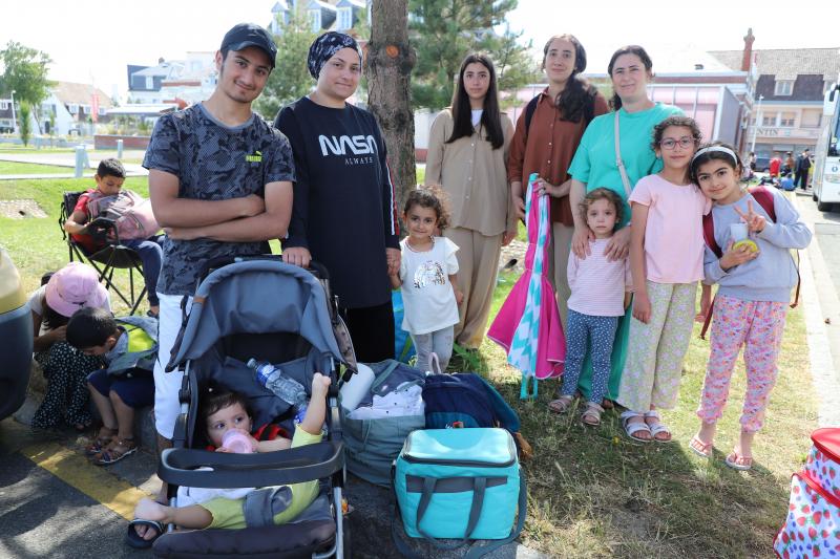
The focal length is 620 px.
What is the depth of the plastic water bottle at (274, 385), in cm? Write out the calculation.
Opposite edges: (248, 360), (307, 404)
True span: about 32.3 cm
Span in pixels = sqrt((307 - 248)^2 + (404 - 360)^2) = 74 px
Distance from the camera = focal length * true span / span in pixels = 620 * 32.3 / 74 = 270.6 cm
